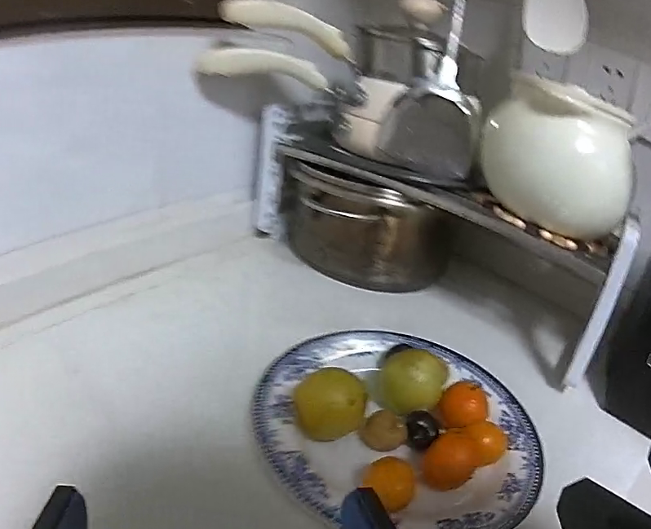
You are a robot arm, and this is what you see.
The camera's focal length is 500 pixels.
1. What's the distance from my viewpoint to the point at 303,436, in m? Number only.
0.311
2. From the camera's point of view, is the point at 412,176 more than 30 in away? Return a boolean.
False
